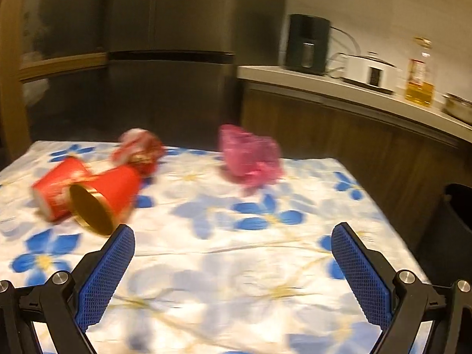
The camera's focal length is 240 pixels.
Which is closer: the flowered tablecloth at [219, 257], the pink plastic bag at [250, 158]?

flowered tablecloth

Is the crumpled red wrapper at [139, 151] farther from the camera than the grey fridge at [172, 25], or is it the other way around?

grey fridge

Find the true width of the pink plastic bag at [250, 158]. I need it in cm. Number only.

10.2

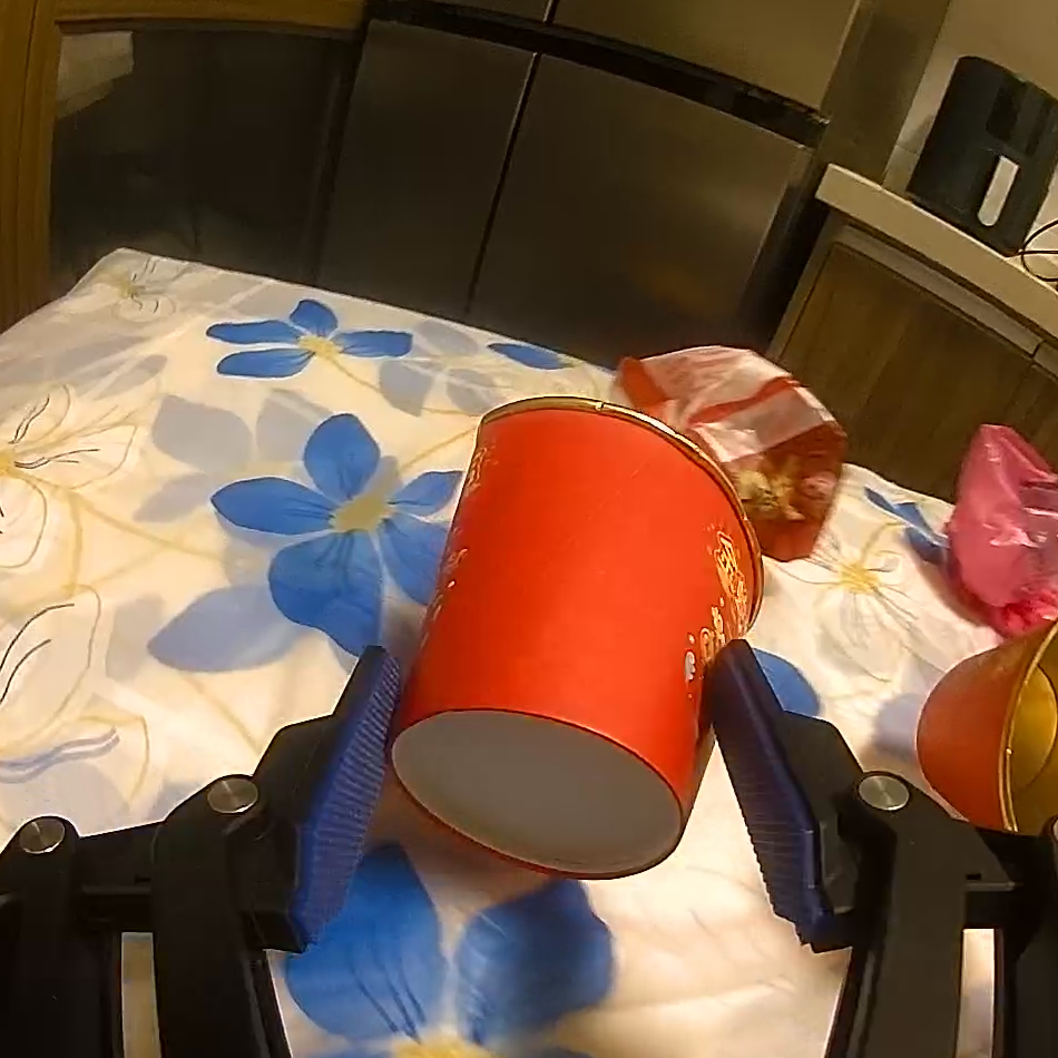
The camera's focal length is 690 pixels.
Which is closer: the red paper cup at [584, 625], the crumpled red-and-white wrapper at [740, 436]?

red paper cup

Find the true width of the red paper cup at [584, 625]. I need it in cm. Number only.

4.9

